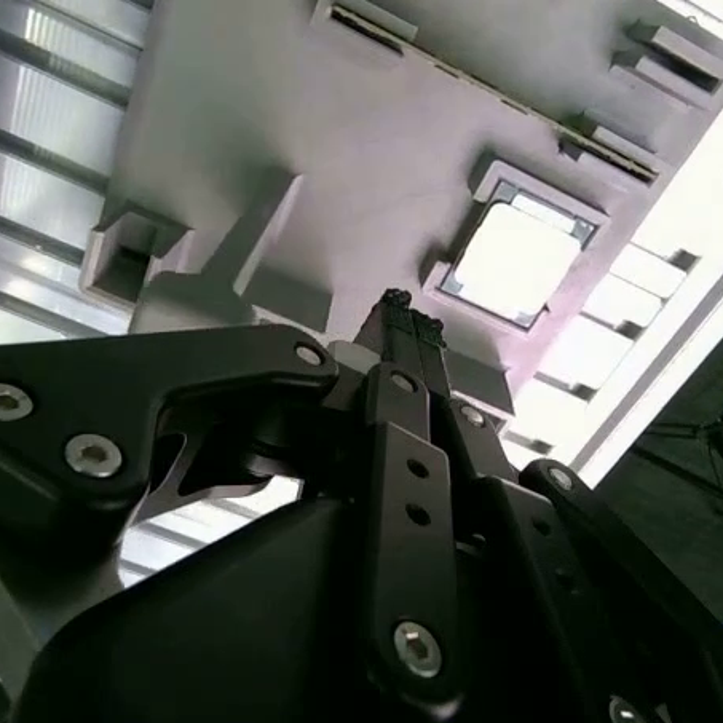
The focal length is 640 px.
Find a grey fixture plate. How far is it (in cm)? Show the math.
Location: (249, 88)
Edge pixels: (140, 70), (645, 213)
Apparent size = sqrt((645 - 140)**2 + (213 - 70)**2) = 525 px
Actual size ~ 21.9 cm
Depth = focal length * actual size / apparent size = 640 * 21.9 / 525 = 26.7 cm
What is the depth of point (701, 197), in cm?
27.3
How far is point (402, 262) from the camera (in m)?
0.289
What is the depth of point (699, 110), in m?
0.248
